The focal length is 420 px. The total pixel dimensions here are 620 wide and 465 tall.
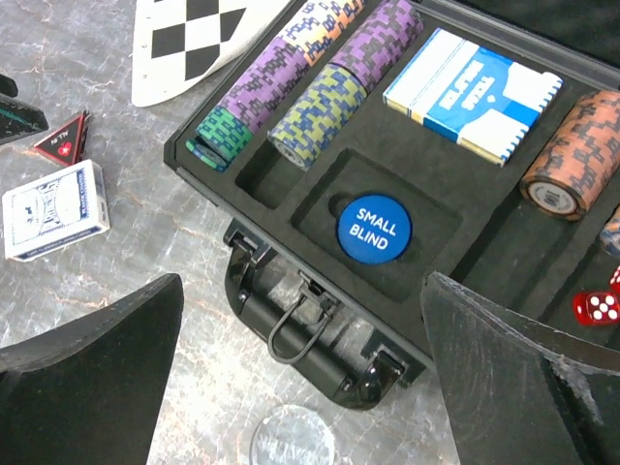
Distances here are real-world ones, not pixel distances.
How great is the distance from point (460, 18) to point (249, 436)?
1.091 feet

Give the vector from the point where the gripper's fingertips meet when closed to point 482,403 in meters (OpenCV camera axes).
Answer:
(0.044, 0.023, -0.051)

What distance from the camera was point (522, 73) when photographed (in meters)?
0.267

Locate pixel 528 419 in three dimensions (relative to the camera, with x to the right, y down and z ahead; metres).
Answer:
(0.042, 0.036, 0.079)

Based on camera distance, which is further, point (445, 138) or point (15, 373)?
point (445, 138)

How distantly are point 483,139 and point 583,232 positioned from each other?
78 millimetres

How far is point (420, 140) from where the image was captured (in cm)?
27.6

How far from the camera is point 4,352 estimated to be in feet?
0.262

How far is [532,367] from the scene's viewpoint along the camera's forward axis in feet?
0.255

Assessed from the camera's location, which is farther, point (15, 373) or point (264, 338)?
point (264, 338)

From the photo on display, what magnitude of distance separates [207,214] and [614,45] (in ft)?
1.026

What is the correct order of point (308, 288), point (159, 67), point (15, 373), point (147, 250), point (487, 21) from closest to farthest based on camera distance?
1. point (15, 373)
2. point (308, 288)
3. point (487, 21)
4. point (147, 250)
5. point (159, 67)

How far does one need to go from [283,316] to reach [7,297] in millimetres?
268

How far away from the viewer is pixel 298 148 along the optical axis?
0.278 m

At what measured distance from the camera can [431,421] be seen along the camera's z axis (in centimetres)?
27.4

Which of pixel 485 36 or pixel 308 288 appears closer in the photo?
pixel 308 288

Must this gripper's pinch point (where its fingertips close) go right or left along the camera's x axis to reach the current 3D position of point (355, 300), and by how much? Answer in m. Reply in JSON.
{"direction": "right", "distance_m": 0.030}

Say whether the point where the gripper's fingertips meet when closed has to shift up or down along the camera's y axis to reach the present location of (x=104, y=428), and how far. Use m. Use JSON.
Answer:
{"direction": "down", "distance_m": 0.026}

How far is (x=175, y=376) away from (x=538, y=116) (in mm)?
309

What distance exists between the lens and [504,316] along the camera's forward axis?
0.334 ft

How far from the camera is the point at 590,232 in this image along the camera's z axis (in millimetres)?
236

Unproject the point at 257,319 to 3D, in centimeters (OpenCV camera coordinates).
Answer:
(-3.7, 6.1, 29.6)

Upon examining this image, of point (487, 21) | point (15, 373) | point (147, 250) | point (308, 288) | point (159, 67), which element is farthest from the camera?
point (159, 67)

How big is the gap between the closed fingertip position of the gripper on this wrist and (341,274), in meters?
0.113

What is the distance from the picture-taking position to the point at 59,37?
460 mm

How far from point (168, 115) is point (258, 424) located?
28.4 centimetres

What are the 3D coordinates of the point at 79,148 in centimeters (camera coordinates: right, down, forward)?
(-22.2, -8.1, 40.1)
